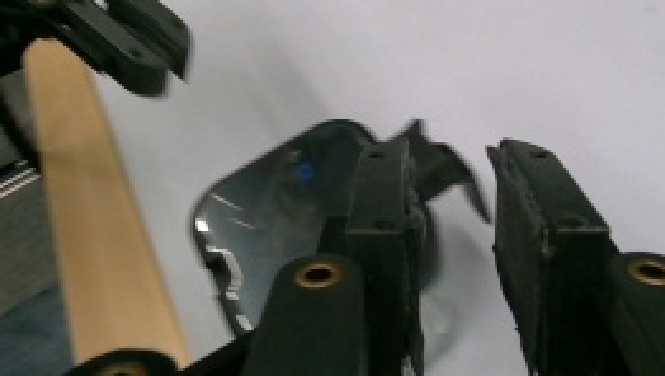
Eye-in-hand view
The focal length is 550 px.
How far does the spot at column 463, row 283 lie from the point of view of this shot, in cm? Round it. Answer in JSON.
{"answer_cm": 25}
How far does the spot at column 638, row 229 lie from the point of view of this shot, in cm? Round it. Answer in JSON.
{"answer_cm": 24}
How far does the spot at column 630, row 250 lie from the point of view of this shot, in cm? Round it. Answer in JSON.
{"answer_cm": 24}
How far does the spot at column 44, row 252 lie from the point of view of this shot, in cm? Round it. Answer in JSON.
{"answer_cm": 139}
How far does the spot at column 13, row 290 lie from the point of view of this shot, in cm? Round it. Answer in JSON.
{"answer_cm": 136}
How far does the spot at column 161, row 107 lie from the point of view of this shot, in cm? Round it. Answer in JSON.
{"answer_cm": 37}
